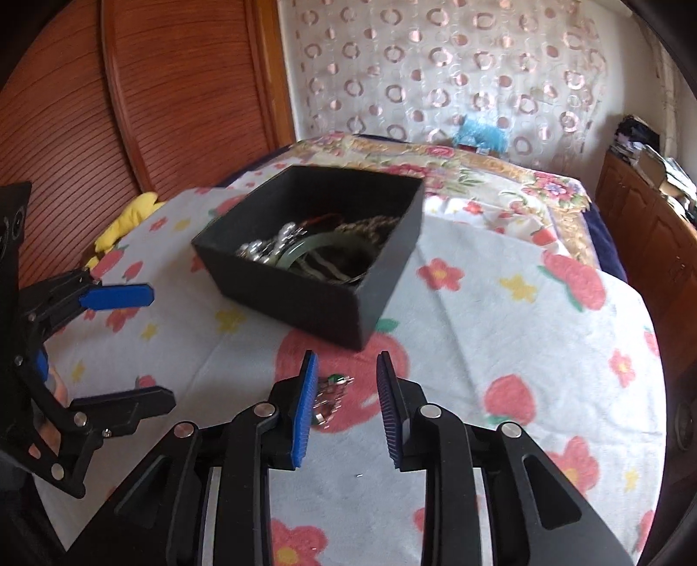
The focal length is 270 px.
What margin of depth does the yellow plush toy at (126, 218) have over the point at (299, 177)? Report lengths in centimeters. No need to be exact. 24
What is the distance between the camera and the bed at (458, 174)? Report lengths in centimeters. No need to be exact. 94
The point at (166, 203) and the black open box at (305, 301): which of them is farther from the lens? point at (166, 203)
